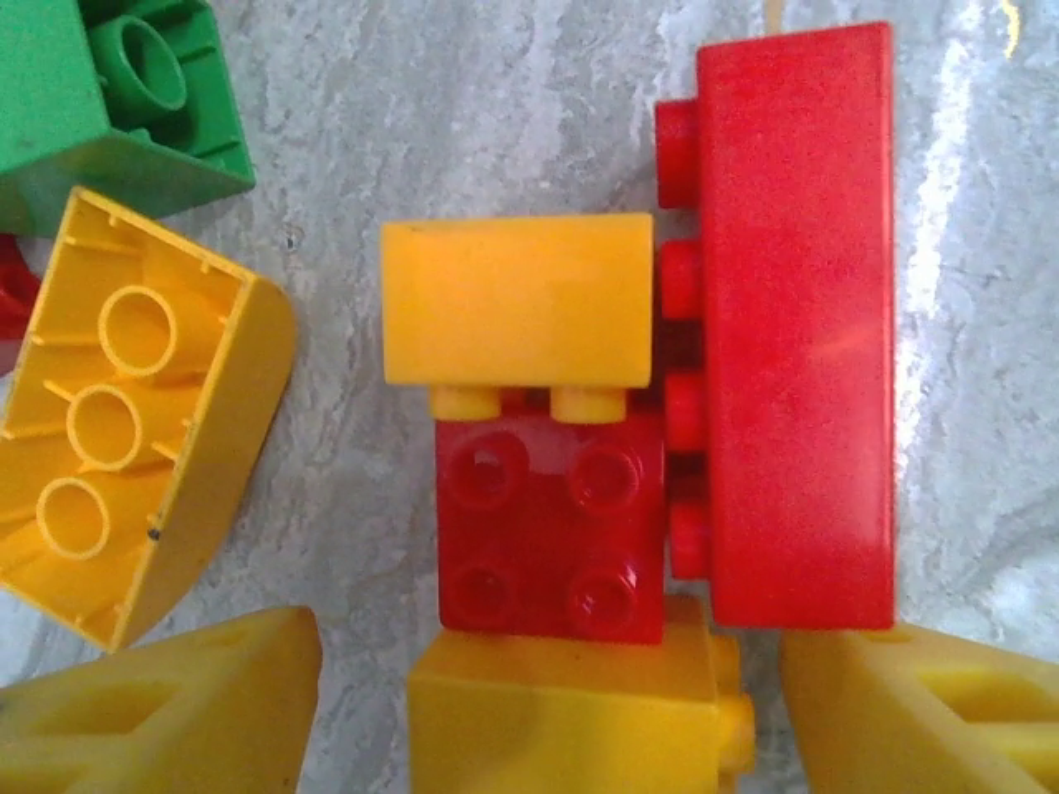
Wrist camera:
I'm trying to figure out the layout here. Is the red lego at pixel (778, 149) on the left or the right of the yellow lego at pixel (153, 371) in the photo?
right

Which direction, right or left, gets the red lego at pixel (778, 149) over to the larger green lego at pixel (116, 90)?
left

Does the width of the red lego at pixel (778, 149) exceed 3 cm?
no

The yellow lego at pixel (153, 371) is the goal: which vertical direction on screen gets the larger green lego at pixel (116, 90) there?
down

